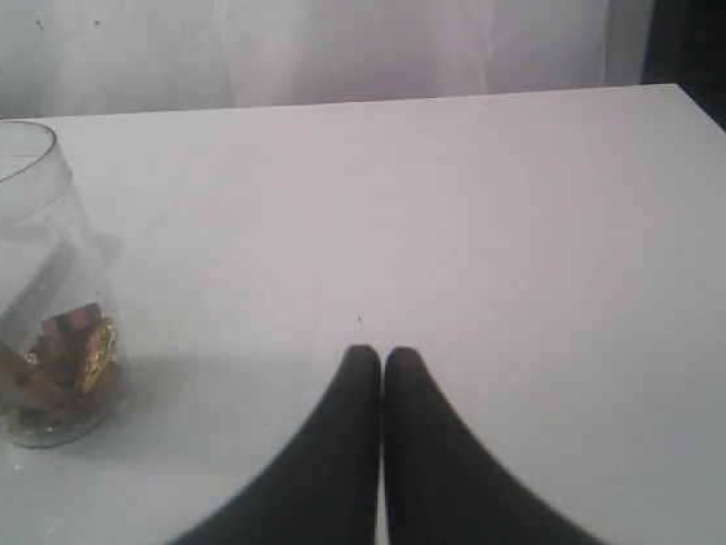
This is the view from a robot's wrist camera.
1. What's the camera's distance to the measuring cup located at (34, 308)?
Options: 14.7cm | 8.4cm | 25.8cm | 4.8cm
25.8cm
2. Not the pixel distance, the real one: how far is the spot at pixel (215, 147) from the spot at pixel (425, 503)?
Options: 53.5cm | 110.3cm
53.5cm
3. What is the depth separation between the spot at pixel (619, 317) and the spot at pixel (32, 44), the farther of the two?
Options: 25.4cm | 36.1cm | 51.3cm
36.1cm
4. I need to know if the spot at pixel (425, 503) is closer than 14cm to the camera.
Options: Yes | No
Yes
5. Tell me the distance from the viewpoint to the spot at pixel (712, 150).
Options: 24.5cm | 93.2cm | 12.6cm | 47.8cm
47.8cm
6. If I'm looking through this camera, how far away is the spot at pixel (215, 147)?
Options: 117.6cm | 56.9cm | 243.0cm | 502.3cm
56.9cm
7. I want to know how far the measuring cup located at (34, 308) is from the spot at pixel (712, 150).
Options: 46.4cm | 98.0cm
46.4cm
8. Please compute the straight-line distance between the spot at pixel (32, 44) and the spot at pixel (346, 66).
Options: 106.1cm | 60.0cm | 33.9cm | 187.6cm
33.9cm
